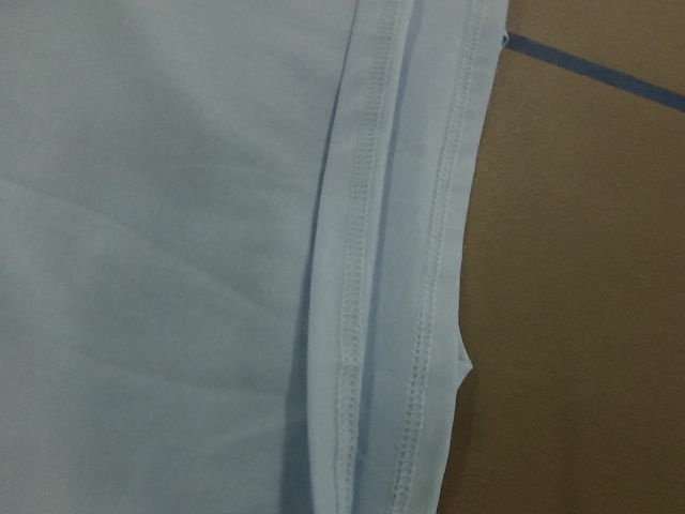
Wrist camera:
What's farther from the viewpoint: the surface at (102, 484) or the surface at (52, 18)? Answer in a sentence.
It would be the surface at (52, 18).

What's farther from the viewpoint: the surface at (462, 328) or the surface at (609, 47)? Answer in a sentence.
It would be the surface at (609, 47).

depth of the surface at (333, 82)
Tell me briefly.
Looks like 8.7 inches.

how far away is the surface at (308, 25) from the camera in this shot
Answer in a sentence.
The depth is 8.9 inches.

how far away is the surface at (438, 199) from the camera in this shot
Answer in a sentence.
The surface at (438, 199) sits about 8.2 inches away.

